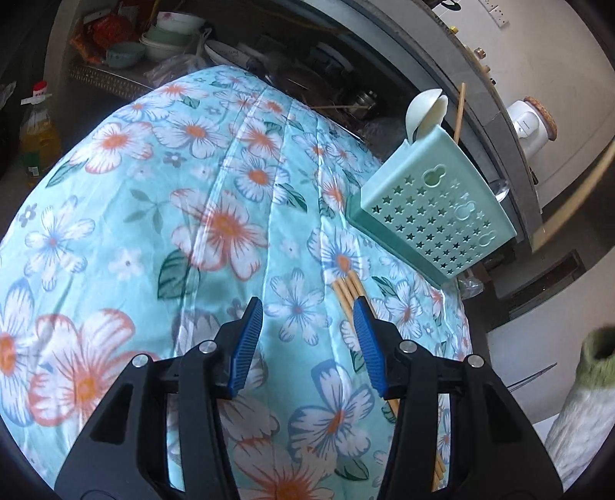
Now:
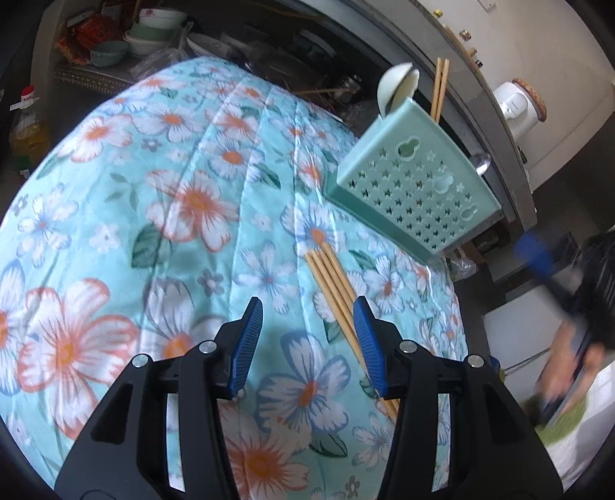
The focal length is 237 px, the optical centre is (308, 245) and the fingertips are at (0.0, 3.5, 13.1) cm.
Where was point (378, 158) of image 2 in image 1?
[403, 184]
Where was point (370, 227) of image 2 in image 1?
[391, 252]
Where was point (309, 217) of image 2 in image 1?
[335, 243]
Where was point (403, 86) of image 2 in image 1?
[432, 113]
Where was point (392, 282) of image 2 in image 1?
[411, 307]
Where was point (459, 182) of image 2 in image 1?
[479, 210]
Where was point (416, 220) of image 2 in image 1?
[435, 246]
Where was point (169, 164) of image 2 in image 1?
[194, 182]
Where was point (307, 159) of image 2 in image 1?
[330, 180]
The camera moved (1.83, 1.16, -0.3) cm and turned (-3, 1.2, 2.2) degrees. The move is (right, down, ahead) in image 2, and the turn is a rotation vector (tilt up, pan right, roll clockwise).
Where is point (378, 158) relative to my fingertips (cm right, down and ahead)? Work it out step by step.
Same point in image 1: (403, 184)
Lens distortion: too large to triangulate
Depth ~ 21.9 cm
Right of the camera ~ 6.9 cm
Down from the camera ~ -8.7 cm
Offset = (right, down, depth) - fingertips = (6.9, -8.7, 21.9) - (0.0, 3.5, 13.1) = (6.9, -12.2, 8.8) cm
Between the fingers? no
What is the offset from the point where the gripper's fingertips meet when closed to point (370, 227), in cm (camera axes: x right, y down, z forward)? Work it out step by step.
Same point in image 1: (391, 252)
Lens distortion: too large to triangulate
Depth ~ 27.4 cm
Right of the camera = (x - centre x) * depth / focal length = (370 - 308) * 27.4 / 237 = 7.2 cm
Down from the camera = (y - centre y) * depth / focal length = (227 - 245) * 27.4 / 237 = -2.1 cm
Offset = (right, down, depth) - fingertips = (7.2, -2.1, 27.4) - (0.0, 3.5, 13.1) = (7.2, -5.6, 14.3) cm
Between the fingers? no
